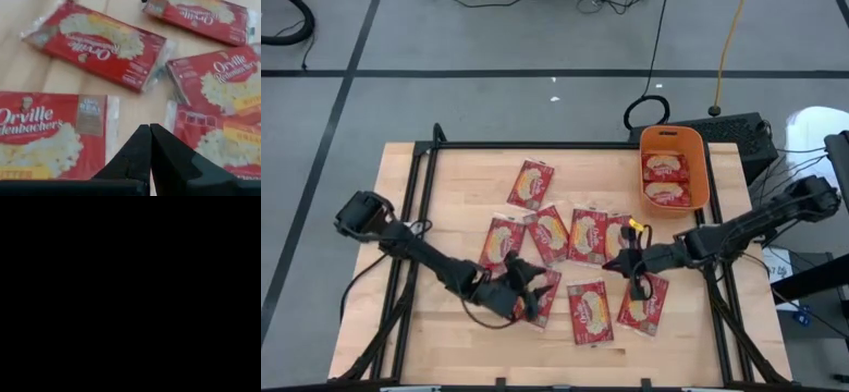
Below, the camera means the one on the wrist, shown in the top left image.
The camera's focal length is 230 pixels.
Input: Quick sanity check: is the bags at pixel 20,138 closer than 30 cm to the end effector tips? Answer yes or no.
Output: Yes
